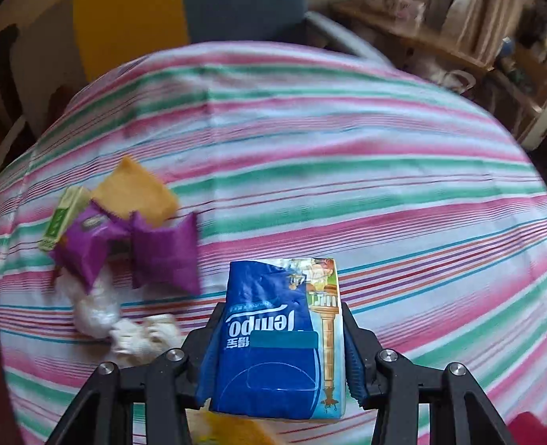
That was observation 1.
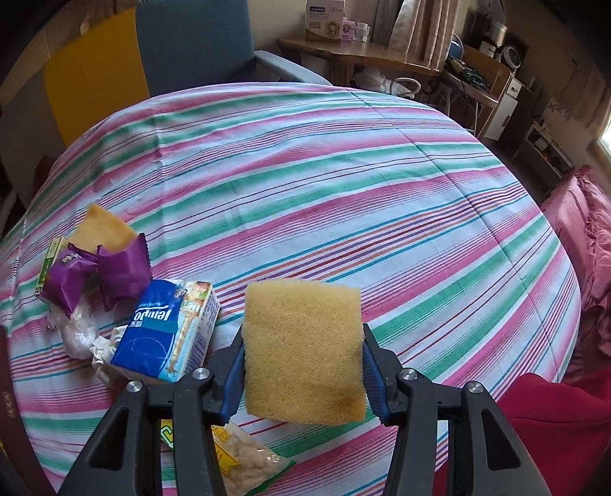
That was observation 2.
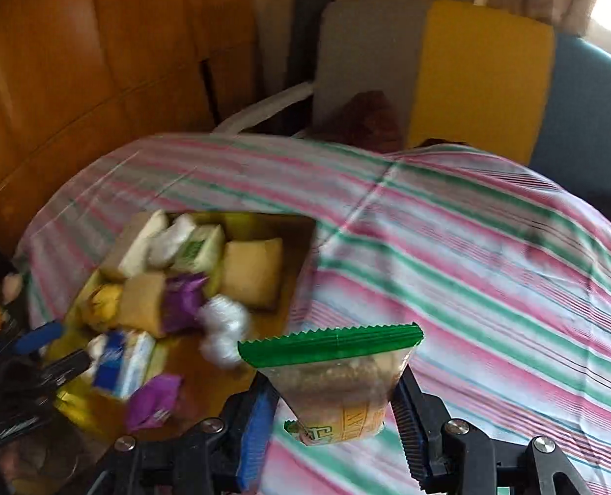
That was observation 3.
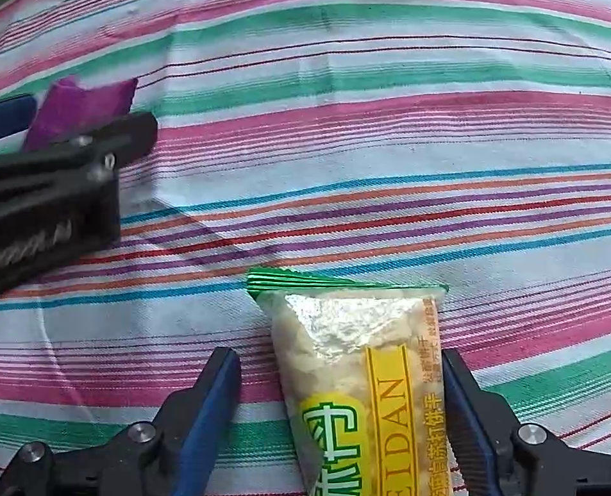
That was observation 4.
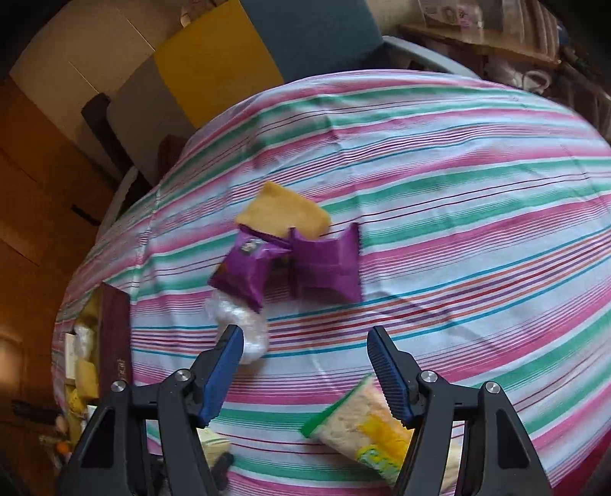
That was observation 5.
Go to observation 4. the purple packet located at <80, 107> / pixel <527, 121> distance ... 8 in
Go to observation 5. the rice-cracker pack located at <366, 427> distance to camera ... 4 in
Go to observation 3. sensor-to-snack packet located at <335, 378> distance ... 4 in
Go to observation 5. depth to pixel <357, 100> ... 11 in
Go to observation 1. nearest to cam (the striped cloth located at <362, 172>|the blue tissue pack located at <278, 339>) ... the blue tissue pack
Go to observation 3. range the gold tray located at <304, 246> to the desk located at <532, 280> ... 12 in
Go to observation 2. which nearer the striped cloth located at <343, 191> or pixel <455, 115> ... the striped cloth located at <343, 191>
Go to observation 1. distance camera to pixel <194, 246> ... 6 in
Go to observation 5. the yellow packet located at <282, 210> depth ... 8 in
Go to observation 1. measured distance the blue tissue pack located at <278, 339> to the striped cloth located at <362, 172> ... 7 in
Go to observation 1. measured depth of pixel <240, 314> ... 4 in
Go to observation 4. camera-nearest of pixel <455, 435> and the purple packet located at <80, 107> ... pixel <455, 435>
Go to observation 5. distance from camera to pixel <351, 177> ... 9 in
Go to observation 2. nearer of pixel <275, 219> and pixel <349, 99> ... pixel <275, 219>
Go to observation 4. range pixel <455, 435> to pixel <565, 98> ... 6 in
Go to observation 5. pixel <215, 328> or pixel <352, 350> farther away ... pixel <215, 328>
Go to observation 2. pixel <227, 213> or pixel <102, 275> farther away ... pixel <227, 213>
